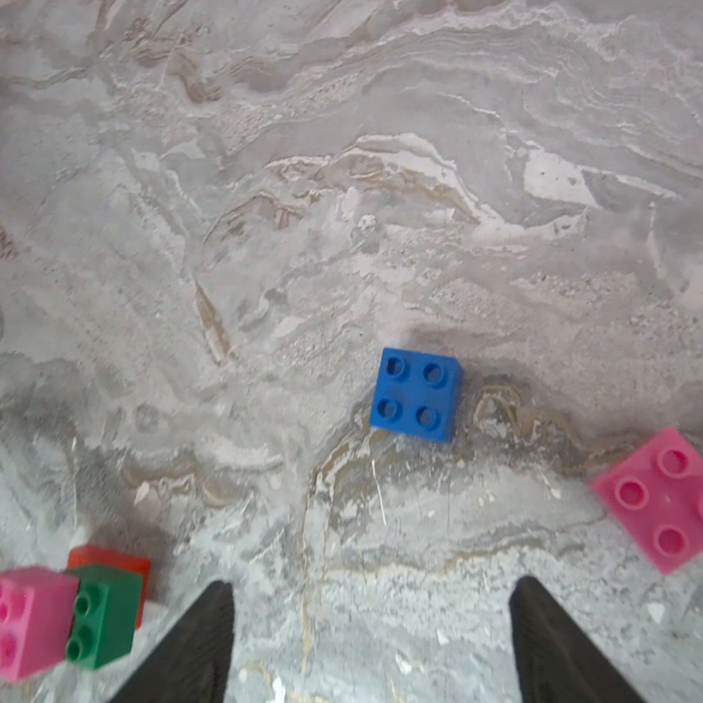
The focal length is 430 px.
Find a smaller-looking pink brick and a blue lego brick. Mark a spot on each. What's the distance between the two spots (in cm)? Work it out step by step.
Smaller-looking pink brick: pixel (26, 598), depth: about 17.6 cm
Blue lego brick: pixel (420, 379), depth: about 17.8 cm
Gap across the image: about 18.2 cm
Depth gap = 17.8 - 17.6 = 0.2 cm
Total distance = sqrt(gap across the image^2 + depth gap^2) = sqrt(18.2^2 + 0.2^2) = 18.2 cm
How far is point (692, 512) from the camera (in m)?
0.140
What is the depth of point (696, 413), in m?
0.160
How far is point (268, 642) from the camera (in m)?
0.198
